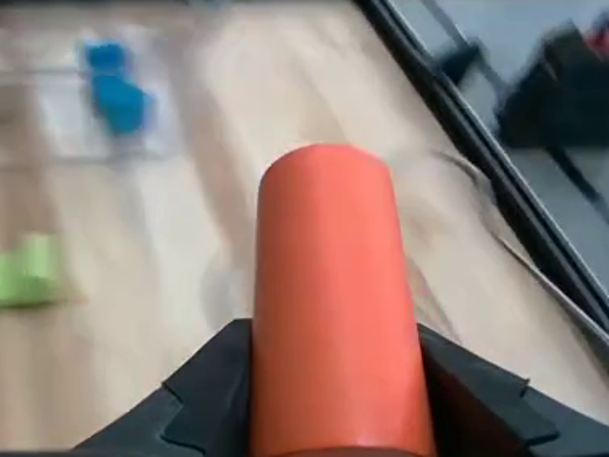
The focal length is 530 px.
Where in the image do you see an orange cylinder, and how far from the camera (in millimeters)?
(338, 323), 82 millimeters

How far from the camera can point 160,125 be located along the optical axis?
39.7 cm

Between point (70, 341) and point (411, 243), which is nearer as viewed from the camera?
point (70, 341)

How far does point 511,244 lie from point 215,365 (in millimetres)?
376

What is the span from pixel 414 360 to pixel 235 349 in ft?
0.098

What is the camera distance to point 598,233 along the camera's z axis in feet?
5.966

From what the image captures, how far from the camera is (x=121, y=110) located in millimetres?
365

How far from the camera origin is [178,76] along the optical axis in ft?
1.421

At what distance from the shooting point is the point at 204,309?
1.039 ft

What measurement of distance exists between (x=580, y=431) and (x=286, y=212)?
58 mm

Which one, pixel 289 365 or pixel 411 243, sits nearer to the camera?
pixel 289 365

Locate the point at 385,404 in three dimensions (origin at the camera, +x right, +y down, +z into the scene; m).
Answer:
(0.012, 0.026, 0.076)

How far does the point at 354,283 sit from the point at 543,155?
2.117m

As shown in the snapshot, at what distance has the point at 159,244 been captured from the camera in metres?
0.336

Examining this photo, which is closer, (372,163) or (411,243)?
(372,163)

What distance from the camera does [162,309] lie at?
31.0 cm

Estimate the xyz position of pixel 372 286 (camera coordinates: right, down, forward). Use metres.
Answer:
(0.011, 0.010, 0.088)

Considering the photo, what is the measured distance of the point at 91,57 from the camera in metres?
0.373
